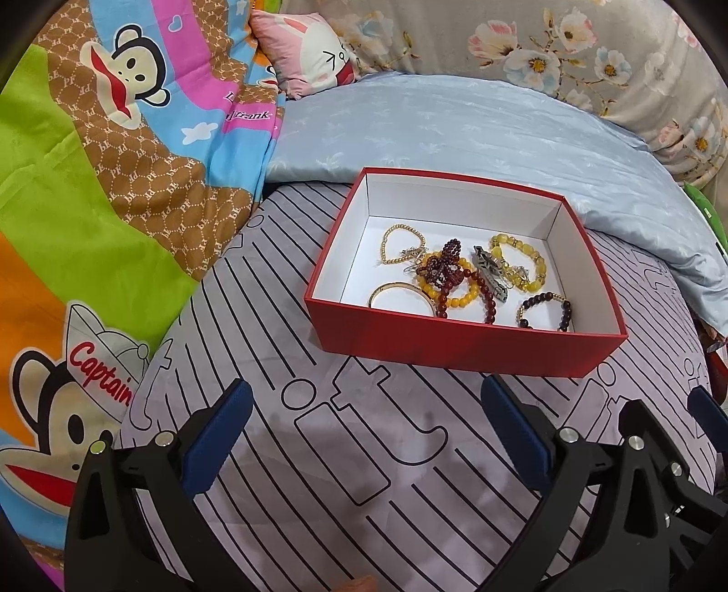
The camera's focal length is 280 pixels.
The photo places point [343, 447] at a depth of 16.9 centimeters.
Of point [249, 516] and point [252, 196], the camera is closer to point [249, 516].
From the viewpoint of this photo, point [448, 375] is 19.7 centimeters away.
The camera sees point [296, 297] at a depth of 25.0 centimeters.
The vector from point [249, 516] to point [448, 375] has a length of 18.0 centimeters.
